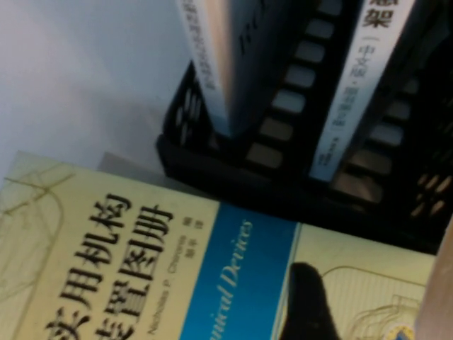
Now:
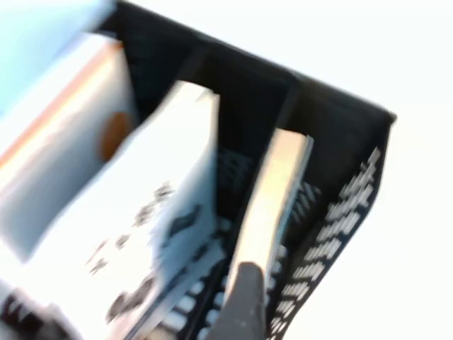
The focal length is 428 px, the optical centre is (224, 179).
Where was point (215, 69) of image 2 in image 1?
out of view
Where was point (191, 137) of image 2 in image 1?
out of view
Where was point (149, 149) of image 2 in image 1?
out of view
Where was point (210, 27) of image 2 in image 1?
out of view
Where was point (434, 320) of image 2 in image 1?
out of view
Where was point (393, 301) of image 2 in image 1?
out of view
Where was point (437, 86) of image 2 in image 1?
out of view
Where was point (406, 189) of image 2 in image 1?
out of view
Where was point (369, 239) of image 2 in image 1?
out of view
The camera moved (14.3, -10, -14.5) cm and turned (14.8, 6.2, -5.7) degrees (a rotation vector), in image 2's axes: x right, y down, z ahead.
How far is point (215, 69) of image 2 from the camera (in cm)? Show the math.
Match in image 1: out of view, so can't triangulate
Depth by eye ≈ 36.0 cm
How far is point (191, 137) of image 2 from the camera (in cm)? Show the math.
Match in image 1: out of view, so can't triangulate
Depth by eye ≈ 33.1 cm
